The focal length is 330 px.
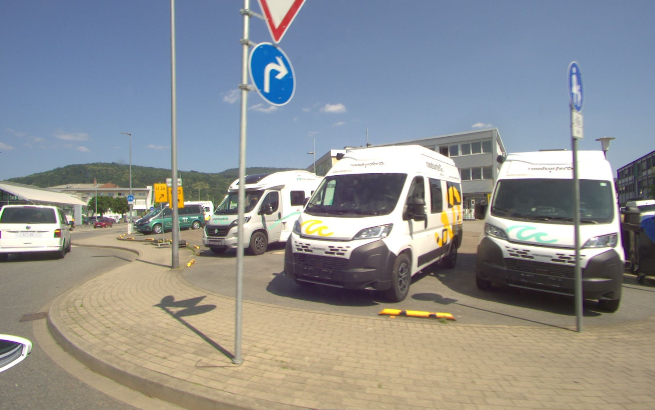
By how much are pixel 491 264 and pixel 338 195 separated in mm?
3160

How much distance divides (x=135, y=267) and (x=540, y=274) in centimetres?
950

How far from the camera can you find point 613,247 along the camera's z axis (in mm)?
4897

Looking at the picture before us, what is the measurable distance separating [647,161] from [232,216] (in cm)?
7991

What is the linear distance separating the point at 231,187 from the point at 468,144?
133 ft

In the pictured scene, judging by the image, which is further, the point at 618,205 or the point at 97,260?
the point at 97,260

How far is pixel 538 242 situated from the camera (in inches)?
203

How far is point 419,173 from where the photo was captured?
19.6 ft

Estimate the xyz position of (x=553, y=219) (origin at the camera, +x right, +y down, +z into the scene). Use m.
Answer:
(3.69, 0.13, 5.46)

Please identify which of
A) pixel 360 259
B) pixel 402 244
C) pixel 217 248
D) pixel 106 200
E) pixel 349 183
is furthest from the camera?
pixel 106 200

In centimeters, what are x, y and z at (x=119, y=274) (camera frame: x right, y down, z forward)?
(-501, 146, 807)

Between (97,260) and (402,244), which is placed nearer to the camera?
(402,244)

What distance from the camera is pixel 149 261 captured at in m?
10.2

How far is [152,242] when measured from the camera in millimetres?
17774

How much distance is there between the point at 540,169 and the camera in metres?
6.34

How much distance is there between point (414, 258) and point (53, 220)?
43.4 feet

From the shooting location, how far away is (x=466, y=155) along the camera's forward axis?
45111 mm

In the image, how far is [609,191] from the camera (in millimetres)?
6061

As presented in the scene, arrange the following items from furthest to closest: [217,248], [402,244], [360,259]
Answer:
[217,248] → [402,244] → [360,259]

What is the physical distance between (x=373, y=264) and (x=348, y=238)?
1.70 feet

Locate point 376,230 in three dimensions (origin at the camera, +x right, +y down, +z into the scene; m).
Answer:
(0.73, 0.28, 5.07)

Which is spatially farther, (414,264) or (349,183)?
(349,183)

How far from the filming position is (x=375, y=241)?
4869mm
